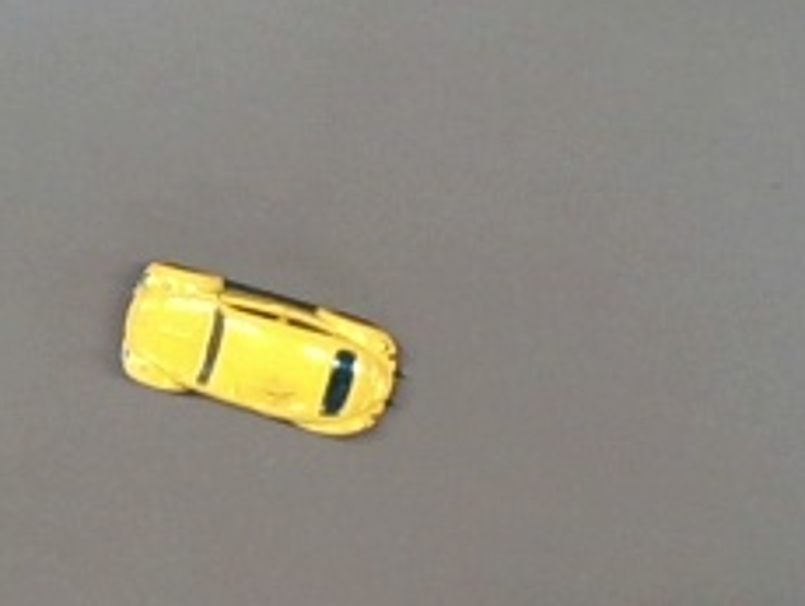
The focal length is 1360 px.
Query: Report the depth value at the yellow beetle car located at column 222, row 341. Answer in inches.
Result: I'd say 20 inches.
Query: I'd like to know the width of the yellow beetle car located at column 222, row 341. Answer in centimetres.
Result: I'd estimate 5 centimetres.
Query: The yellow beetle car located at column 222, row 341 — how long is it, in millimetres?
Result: Around 107 millimetres, longest side.
